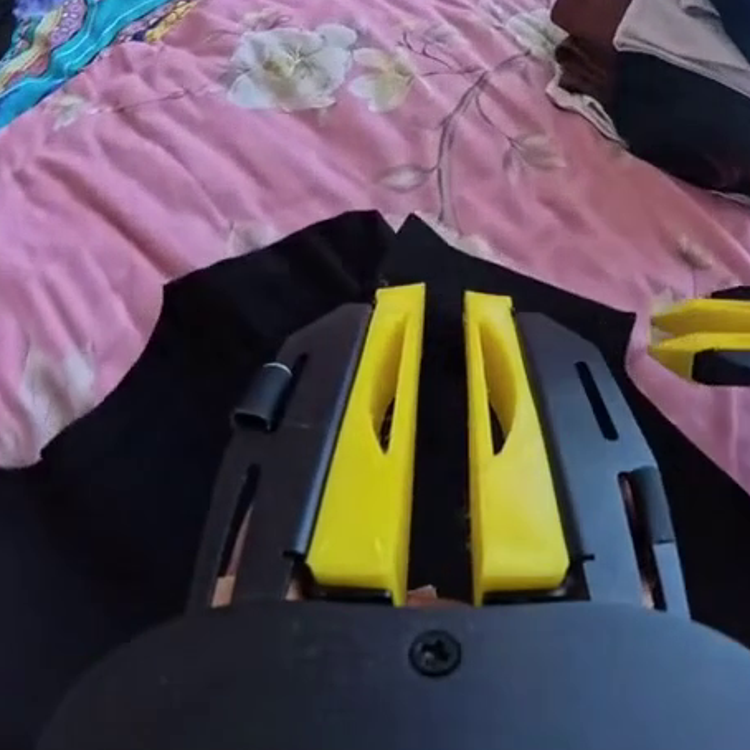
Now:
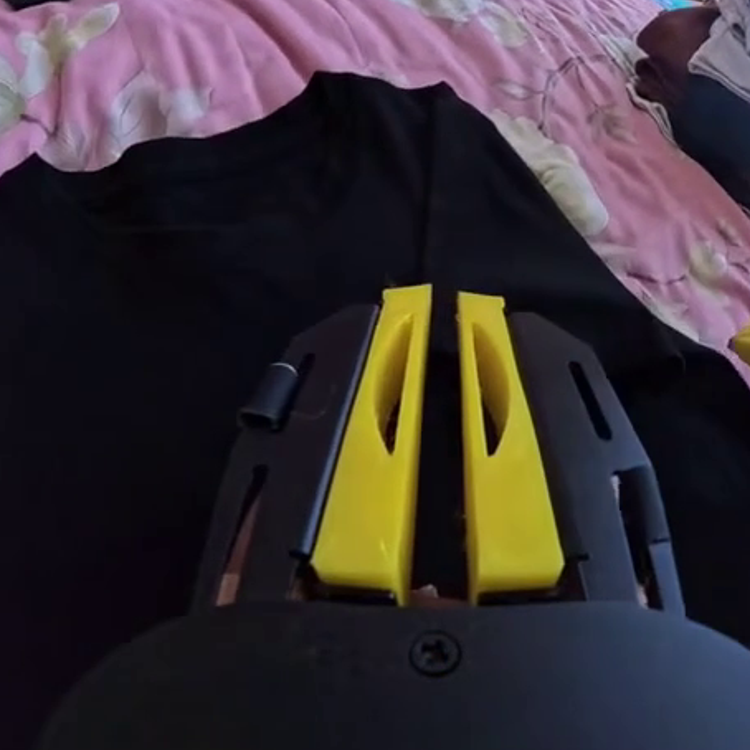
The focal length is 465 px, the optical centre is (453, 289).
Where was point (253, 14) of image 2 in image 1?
[106, 213]
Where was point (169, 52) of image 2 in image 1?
[43, 311]
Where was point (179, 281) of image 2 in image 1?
[137, 564]
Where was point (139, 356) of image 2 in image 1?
[136, 629]
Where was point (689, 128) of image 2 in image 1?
[632, 117]
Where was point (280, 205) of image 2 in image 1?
[186, 463]
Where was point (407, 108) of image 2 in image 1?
[276, 285]
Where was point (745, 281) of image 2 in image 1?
hidden
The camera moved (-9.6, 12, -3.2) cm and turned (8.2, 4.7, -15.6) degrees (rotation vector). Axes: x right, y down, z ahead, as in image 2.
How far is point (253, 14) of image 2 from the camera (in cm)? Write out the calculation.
Same point in image 1: (106, 213)
Lens distortion: too large to triangulate
Depth ≈ 28.7 cm
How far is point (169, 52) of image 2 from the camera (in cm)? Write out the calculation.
Same point in image 1: (43, 311)
Lens distortion: too large to triangulate
Depth ≈ 23.7 cm
